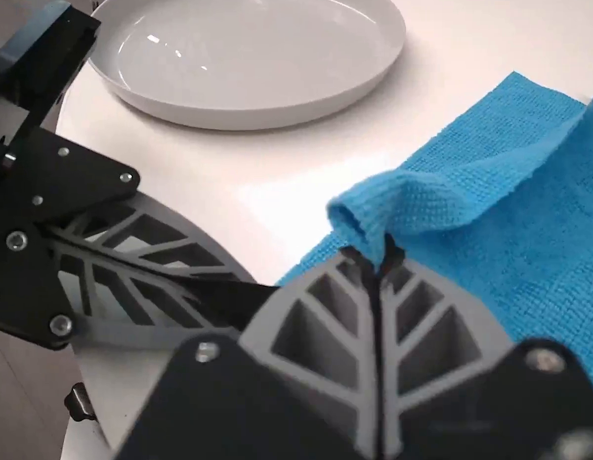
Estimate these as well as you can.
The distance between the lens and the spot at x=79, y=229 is 14 cm.
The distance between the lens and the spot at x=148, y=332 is 15 cm.
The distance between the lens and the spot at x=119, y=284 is 14 cm.
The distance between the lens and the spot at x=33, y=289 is 13 cm.
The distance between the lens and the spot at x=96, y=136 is 23 cm.
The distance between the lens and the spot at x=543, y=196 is 19 cm.
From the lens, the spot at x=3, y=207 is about 13 cm away.
